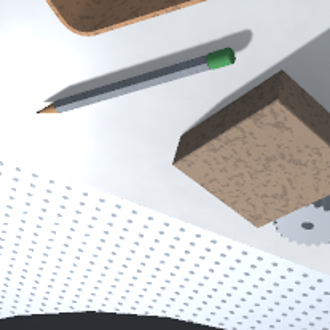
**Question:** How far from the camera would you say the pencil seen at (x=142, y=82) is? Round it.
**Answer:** around 14 in

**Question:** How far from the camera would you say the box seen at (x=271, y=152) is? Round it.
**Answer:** around 14 in

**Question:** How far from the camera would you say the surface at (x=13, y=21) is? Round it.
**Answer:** around 14 in

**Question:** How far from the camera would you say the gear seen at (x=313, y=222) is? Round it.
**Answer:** around 16 in

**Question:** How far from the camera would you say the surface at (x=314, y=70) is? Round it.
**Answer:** around 13 in

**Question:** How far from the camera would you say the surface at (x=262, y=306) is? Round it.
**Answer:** around 90 in

